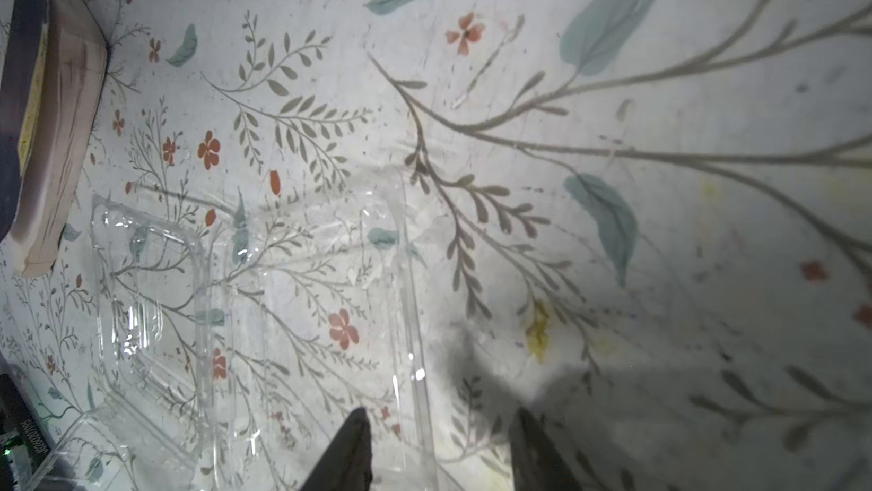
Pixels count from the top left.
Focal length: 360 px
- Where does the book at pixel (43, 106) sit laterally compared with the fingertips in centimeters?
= left by 23.5
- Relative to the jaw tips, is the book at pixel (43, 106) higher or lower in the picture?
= Higher.
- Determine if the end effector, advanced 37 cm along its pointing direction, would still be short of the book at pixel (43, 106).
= No.
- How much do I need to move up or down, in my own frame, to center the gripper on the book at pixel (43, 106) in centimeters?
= up by 5.3
